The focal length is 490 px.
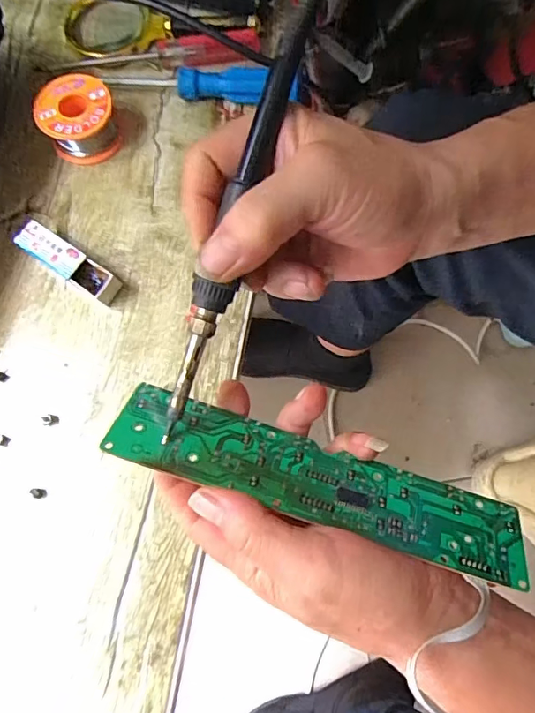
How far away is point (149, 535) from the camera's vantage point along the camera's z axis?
29.9 cm

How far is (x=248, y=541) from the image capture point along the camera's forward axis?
20.9 cm

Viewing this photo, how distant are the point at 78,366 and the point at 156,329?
0.186 ft

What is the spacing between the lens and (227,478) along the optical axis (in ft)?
0.76

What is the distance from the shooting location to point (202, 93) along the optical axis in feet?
1.24

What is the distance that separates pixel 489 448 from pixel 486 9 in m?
0.69

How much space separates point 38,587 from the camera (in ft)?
0.98

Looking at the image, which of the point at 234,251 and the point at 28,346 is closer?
the point at 234,251

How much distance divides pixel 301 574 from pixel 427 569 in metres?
0.06

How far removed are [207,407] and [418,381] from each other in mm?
609

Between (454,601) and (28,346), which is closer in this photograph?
(454,601)

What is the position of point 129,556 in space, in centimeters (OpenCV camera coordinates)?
(-8.3, 12.1, 29.7)

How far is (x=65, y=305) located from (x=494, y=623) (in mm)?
315

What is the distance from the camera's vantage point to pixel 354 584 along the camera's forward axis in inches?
7.85

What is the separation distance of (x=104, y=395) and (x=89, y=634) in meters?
0.14

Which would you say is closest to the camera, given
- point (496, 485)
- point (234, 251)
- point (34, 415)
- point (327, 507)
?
point (234, 251)

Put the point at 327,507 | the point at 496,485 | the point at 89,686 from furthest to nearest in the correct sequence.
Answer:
1. the point at 496,485
2. the point at 89,686
3. the point at 327,507

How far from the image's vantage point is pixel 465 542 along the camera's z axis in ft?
0.76

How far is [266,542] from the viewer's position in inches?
8.14

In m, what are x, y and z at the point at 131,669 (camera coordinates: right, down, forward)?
(-0.077, 0.179, 0.279)

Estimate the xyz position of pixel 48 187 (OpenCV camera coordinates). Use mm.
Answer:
(-160, -123, 372)

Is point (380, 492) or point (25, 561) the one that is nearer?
point (380, 492)

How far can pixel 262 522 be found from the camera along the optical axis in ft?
0.69
